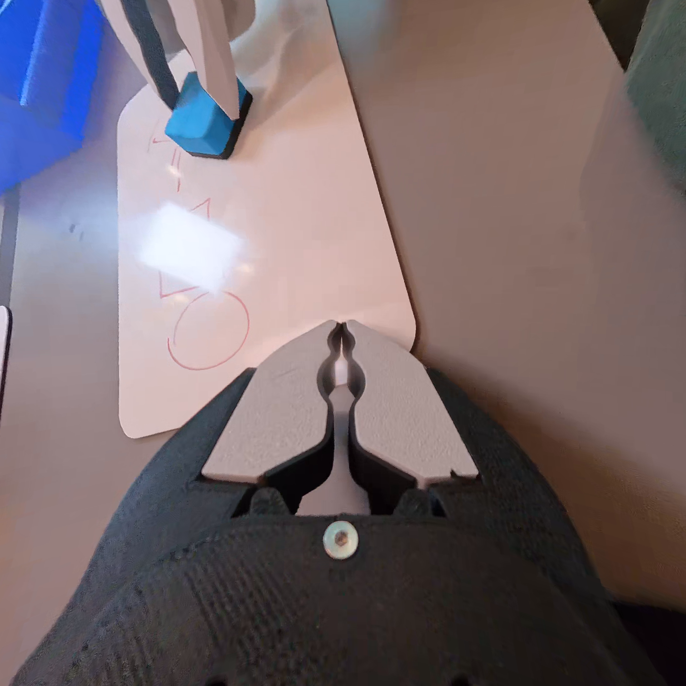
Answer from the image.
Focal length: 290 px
point (x=263, y=157) distance from lens ... 20cm
point (x=283, y=529) distance from lens ... 5cm
point (x=63, y=577) distance from lens ... 22cm
point (x=314, y=70) distance from lens ... 19cm
